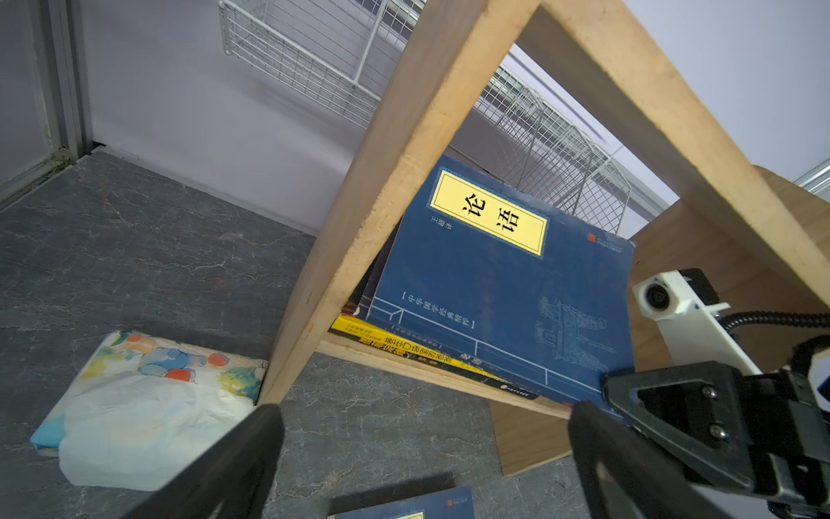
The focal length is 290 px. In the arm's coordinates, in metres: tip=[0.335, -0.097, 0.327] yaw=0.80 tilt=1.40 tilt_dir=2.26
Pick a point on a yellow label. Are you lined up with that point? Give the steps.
Yellow label: pixel (459, 199)
Spot straight below the gripper: below the picture
Offset right in the picture ≈ 0.025 m
Offset up in the picture ≈ 0.142 m
Picture right, in the arm's axes = (cos(yaw), sin(yaw)) = (cos(0.80), sin(0.80)) = (0.697, 0.717)
Picture up, in the arm's axes = (-sin(yaw), cos(yaw)) = (-0.717, 0.697)
Move = offset right × picture right + offset up × picture up = 0.025 × (0.697, 0.717) + 0.142 × (-0.717, 0.697) = (-0.084, 0.117) m
Target = tip + move = (0.335, -0.097) + (-0.084, 0.117) = (0.251, 0.020) m
Length of the move = √((-0.084)² + 0.117²) = 0.144 m
Lined up (within 0.02 m)? 0.144 ≥ 0.02, so no
